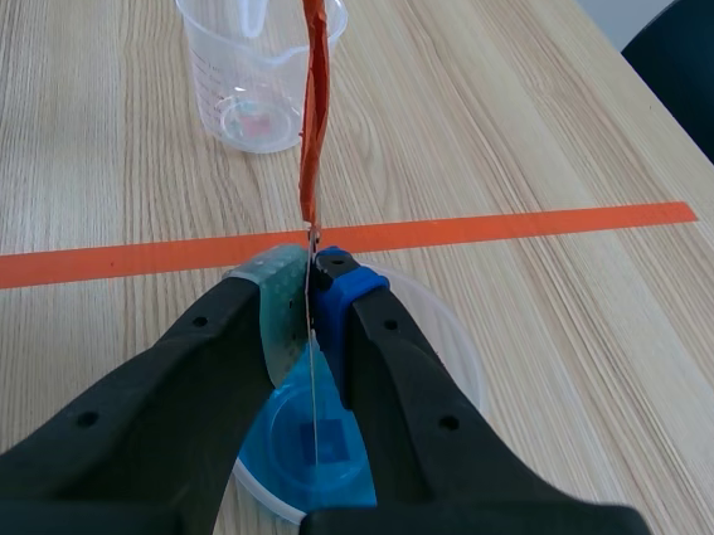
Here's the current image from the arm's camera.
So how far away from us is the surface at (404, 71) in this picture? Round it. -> 16 in
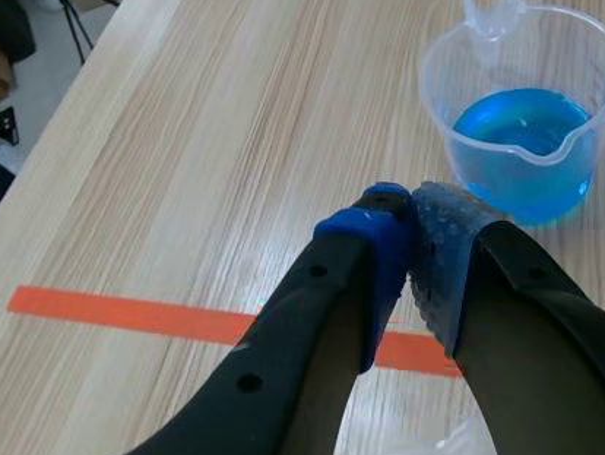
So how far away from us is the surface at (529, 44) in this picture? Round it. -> 11 in
